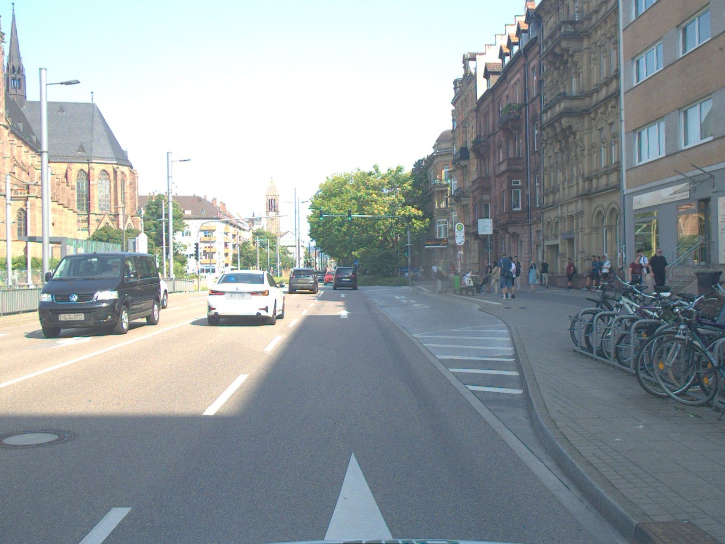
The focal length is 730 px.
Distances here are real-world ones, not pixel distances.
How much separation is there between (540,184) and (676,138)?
1924cm

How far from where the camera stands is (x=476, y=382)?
32.1 feet

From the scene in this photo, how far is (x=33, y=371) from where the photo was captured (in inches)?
428

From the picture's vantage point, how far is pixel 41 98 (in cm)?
2773

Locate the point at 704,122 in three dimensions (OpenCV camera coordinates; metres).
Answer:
(12.96, -5.38, 27.66)

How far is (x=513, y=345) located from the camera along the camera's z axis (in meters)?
13.5

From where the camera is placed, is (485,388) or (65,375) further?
(65,375)

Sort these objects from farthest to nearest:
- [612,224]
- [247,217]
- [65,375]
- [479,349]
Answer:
[247,217] → [612,224] → [479,349] → [65,375]

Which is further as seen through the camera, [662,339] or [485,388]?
[485,388]

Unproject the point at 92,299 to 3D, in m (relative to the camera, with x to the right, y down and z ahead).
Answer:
(-6.33, 0.61, 17.13)

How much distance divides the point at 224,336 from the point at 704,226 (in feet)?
63.7

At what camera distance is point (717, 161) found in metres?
25.9

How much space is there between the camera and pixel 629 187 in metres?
33.7

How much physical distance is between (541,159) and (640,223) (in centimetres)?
1541

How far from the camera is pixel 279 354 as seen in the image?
12994 millimetres

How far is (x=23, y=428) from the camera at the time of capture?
6889mm

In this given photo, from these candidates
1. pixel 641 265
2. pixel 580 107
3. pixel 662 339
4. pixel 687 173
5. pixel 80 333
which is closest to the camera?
pixel 662 339

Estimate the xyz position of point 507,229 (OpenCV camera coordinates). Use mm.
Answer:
(10867, -3039, 54915)

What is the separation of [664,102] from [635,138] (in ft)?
11.3

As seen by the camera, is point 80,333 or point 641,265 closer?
point 80,333

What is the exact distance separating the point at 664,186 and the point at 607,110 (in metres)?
7.68

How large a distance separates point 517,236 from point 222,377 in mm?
46759

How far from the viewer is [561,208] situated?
43.0 m
